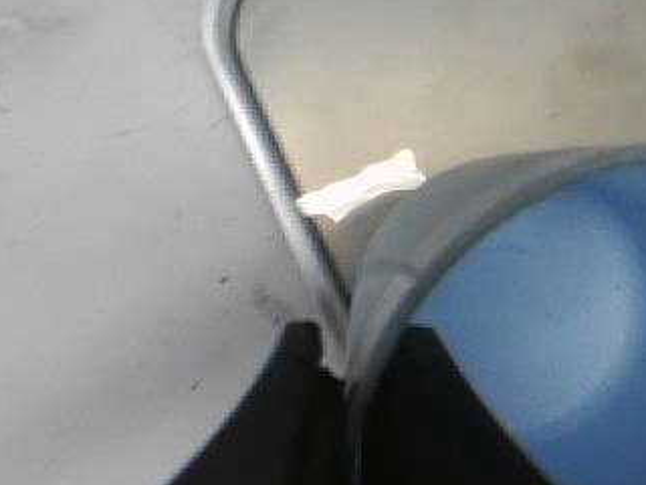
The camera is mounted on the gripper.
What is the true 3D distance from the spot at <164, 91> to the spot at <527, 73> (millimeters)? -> 102 mm.
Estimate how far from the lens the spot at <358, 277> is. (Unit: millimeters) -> 236 mm.
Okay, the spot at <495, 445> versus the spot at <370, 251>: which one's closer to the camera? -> The spot at <495, 445>.
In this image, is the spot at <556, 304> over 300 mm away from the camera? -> No.
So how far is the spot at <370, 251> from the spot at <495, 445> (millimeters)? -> 144 mm.
